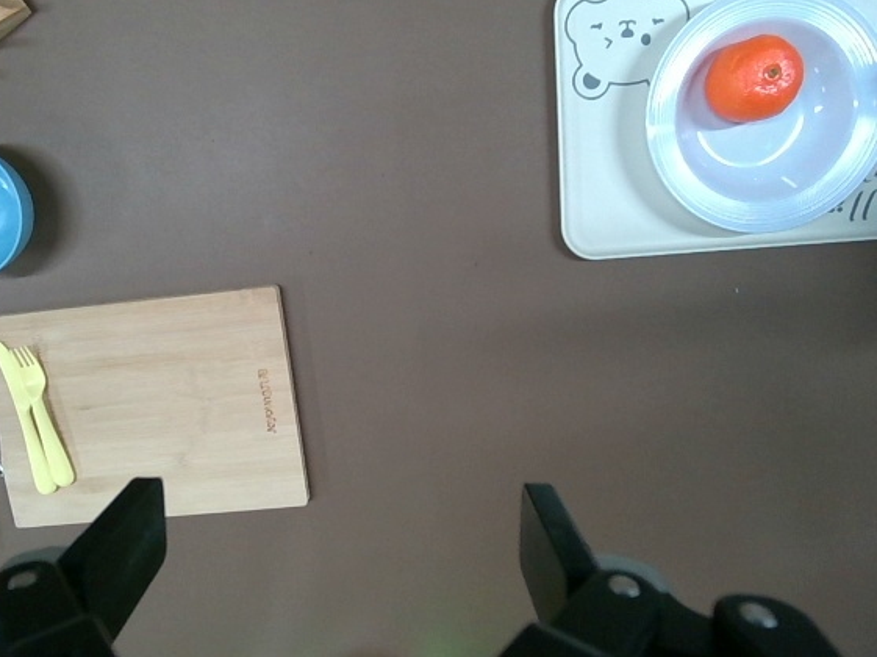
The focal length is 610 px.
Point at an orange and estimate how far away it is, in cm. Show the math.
Position in the image: (757, 74)
Opposite edges: (741, 41), (767, 118)
Apparent size = √((767 − 741)² + (118 − 41)²) = 81 px
Actual size ≈ 7.0 cm
Distance = focal length × actual size / apparent size = 610 × 7.0 / 81 = 52.7 cm
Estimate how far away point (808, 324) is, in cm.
60.7
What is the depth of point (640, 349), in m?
0.618
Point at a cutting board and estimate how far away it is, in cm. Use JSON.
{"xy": [169, 390], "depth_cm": 63.2}
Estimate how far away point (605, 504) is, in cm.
64.7
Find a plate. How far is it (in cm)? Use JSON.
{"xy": [763, 175], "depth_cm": 58.3}
